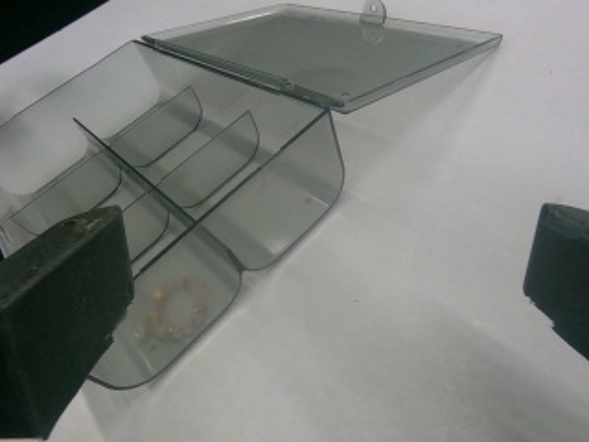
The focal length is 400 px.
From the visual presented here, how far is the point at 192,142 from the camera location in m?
0.239

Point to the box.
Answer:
[159, 174]

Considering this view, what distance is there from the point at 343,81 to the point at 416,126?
0.063m

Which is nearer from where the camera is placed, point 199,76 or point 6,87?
point 199,76

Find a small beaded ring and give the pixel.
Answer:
(172, 310)

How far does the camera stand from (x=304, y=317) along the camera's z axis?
147 mm

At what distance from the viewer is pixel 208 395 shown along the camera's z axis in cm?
13.8

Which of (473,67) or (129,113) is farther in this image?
(129,113)

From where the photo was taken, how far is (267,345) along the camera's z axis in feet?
0.471

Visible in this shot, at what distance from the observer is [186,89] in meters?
0.233

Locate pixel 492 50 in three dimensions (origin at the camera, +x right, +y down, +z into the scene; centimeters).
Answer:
(10.7, -9.2, 21.3)

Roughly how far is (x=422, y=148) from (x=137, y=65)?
0.636ft

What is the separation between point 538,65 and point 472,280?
0.424 ft

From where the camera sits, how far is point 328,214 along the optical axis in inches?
6.86

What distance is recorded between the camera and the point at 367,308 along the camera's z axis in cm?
14.2

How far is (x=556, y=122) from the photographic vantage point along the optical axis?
0.170 metres

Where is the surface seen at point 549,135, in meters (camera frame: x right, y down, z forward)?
(0.108, -0.036, 0.167)

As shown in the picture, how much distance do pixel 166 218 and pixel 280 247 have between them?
67mm

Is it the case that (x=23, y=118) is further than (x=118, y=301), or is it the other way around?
(x=23, y=118)
